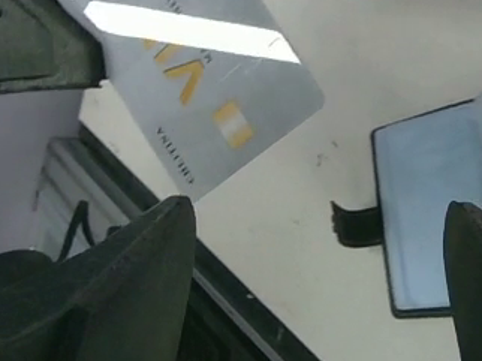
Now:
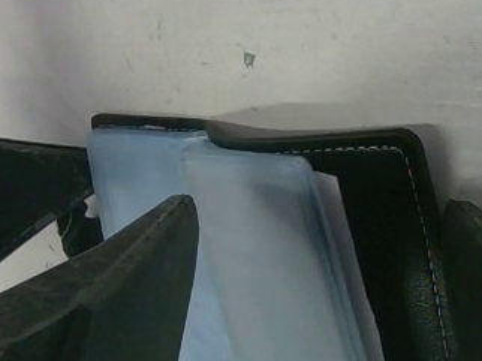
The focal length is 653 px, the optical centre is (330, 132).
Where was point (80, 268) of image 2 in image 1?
on the gripper
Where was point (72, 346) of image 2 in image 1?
on the gripper
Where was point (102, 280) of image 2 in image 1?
on the gripper
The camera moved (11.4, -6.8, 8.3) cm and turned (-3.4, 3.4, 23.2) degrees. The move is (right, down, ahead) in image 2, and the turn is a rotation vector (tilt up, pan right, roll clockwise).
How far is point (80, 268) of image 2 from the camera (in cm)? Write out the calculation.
In image 1: it moves with the camera, so can't triangulate
Depth ≈ 9.8 cm
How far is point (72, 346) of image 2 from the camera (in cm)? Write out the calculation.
In image 1: it moves with the camera, so can't triangulate
Depth ≈ 7.5 cm
